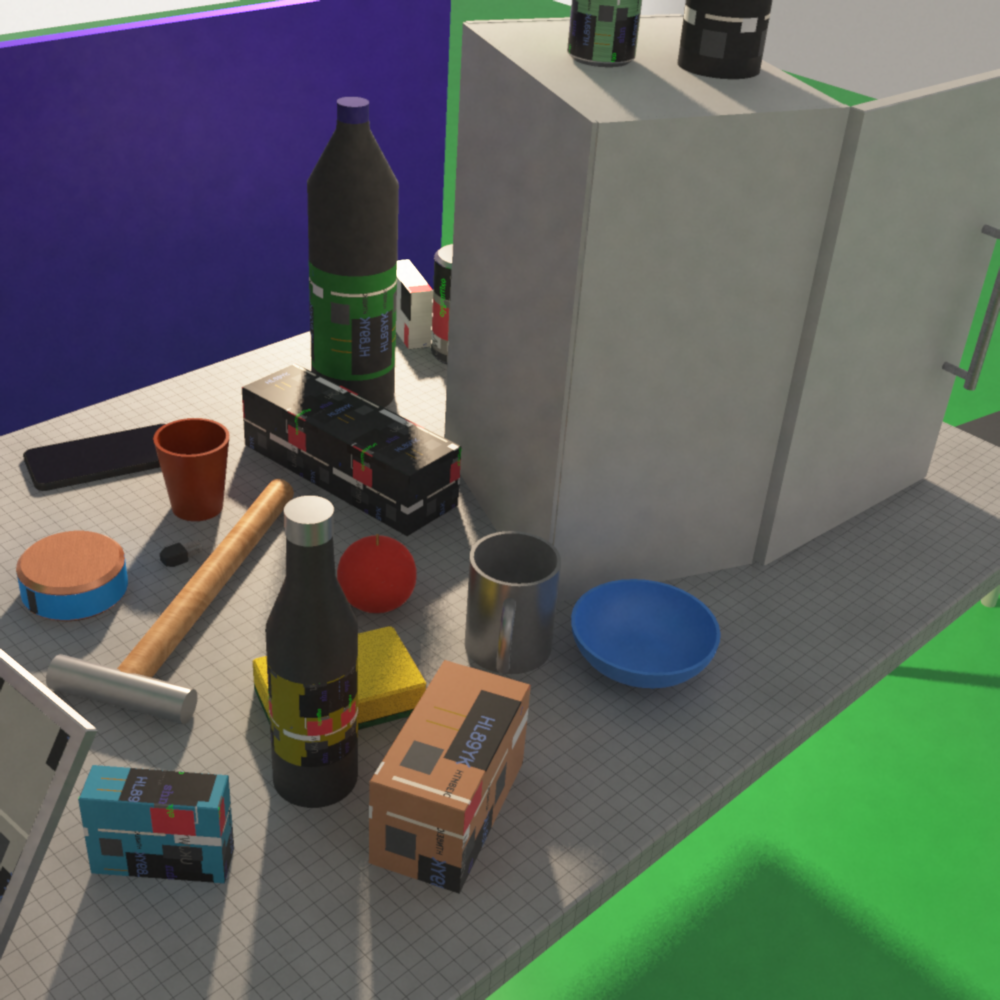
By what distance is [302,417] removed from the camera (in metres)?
1.196

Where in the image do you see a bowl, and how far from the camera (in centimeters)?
(644, 632), 106.7 centimeters

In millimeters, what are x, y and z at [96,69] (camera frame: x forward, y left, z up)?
(1423, 446, 476)

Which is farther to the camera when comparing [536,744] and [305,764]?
[536,744]

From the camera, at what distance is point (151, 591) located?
3.533 ft

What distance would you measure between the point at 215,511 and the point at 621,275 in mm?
450

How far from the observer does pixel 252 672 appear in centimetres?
100.3

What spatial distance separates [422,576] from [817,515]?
36.7 cm

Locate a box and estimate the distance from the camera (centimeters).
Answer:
[448, 776], 82.0 centimeters

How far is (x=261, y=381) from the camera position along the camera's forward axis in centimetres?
124.6

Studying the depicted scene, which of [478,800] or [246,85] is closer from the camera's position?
[478,800]

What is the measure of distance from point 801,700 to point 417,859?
1.150 ft

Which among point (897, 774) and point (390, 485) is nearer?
point (390, 485)

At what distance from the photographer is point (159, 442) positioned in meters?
1.141

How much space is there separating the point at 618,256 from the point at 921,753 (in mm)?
1514

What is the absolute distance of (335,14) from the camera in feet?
5.290

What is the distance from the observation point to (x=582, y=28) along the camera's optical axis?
0.965 meters

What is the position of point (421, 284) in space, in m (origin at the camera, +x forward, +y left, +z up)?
(1.441, 0.088, 0.241)

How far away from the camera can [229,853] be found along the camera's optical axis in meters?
0.843
